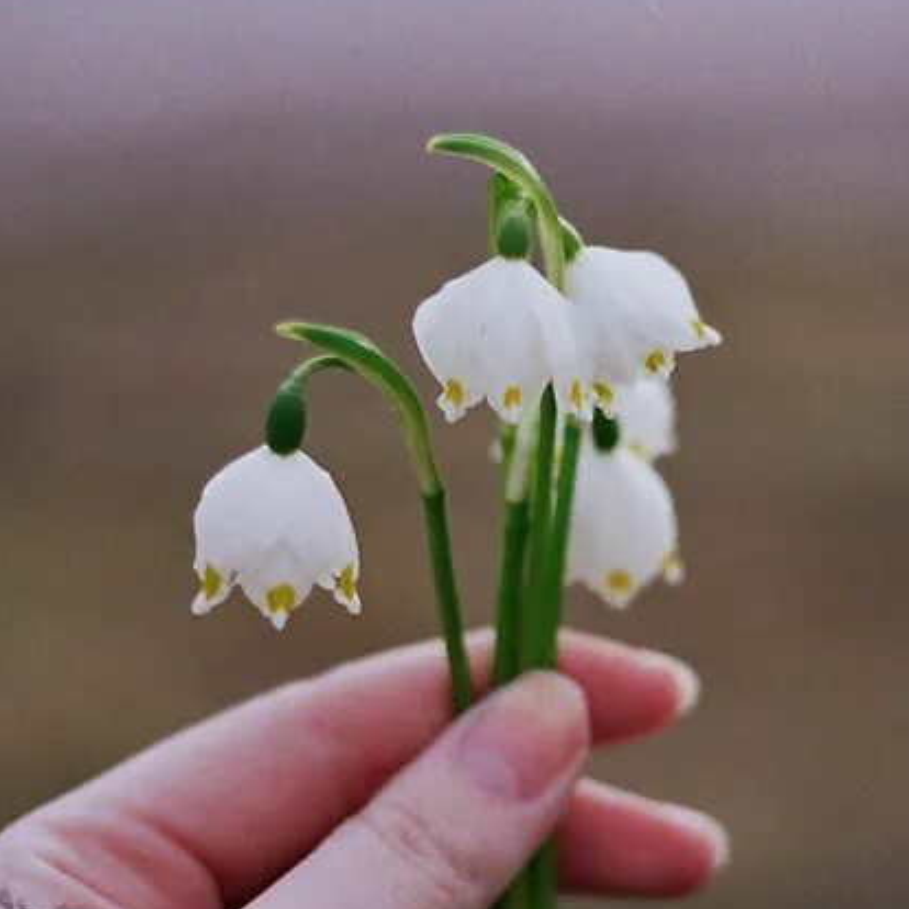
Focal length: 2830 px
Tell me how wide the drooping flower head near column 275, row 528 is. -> 0.9 inches
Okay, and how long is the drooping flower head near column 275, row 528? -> 1.4 inches
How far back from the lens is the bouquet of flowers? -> 17.9 inches
